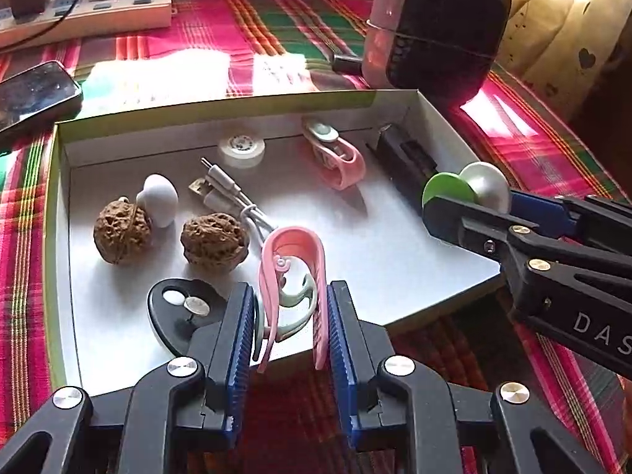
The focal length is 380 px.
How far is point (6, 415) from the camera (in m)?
0.11
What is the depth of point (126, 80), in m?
0.27
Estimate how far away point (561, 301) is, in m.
0.08
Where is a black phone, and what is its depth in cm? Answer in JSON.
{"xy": [24, 98], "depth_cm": 22.4}
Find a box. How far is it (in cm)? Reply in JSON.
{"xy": [406, 277], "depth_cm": 19.4}
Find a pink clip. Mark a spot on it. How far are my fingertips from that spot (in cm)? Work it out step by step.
Where the fingertips would meet: pixel (286, 295), depth ≈ 13.1 cm
Pink clip: pixel (341, 162), depth ≈ 21.3 cm
Ahead = object depth - fingertip depth = 21.3 - 13.1 = 8.2 cm
Right of the fingertips ≈ 3.0 cm
Down from the fingertips ≈ -5.3 cm
Total distance = sqrt(ahead^2 + right^2 + down^2) = sqrt(8.2^2 + 3.0^2 + (-5.3)^2) = 10.2 cm
